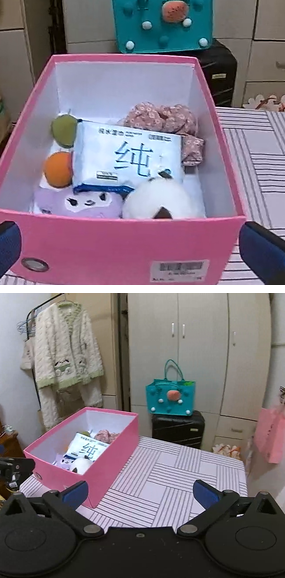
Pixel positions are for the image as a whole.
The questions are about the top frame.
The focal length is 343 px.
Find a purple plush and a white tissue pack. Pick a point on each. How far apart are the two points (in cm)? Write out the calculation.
Purple plush: at (80, 204), depth ≈ 34.4 cm
White tissue pack: at (128, 155), depth ≈ 37.4 cm
Difference in the image plane ≈ 6.9 cm
Depth difference = 37.4 - 34.4 = 3.0 cm
Straight-line distance = √(difference in the image plane² + depth difference²) = √(6.9² + 3.0²) = 7.5 cm
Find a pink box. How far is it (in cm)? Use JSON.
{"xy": [113, 251], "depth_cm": 26.4}
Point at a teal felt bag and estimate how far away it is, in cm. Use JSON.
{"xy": [163, 18], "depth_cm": 92.7}
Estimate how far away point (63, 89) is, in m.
0.496
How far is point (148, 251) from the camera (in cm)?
26.2
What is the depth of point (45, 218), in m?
0.241
